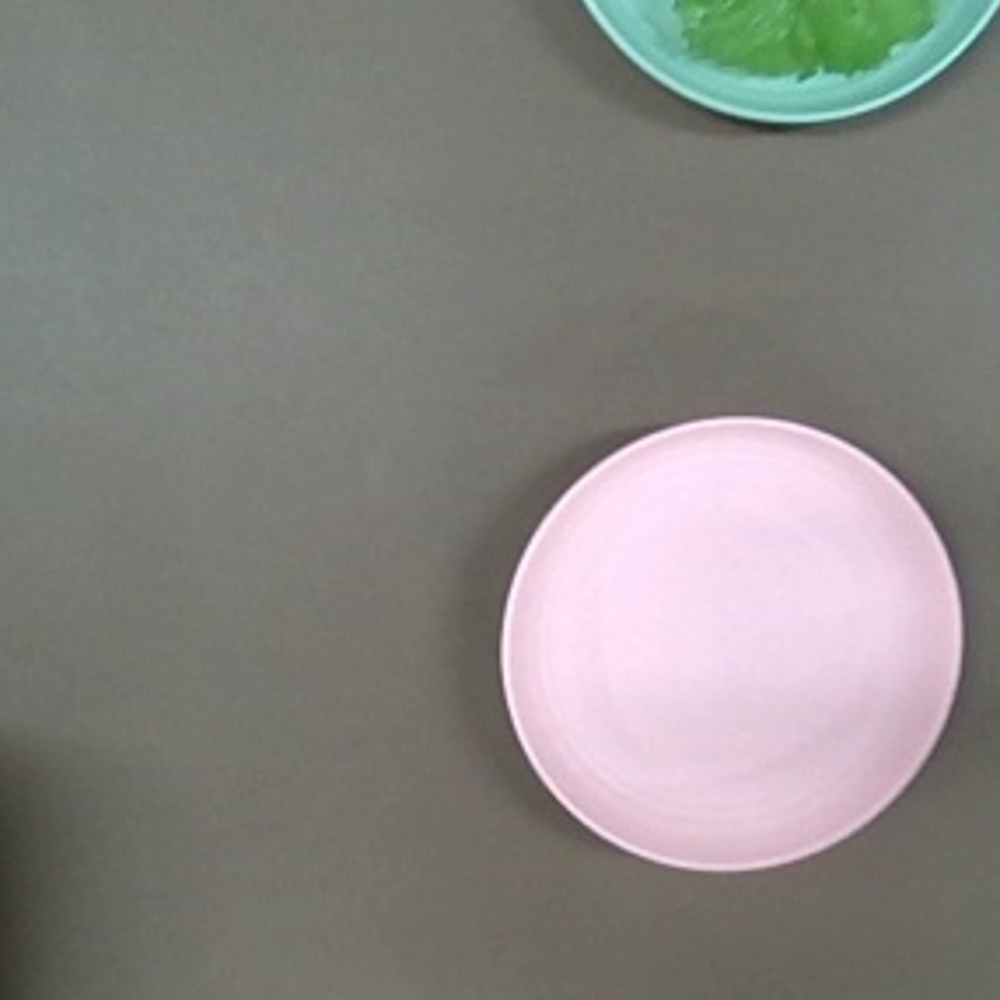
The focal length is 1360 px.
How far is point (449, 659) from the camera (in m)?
0.60
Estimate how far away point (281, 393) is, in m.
0.57
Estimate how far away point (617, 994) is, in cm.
63.5
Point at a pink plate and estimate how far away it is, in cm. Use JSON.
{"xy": [732, 617], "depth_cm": 60.2}
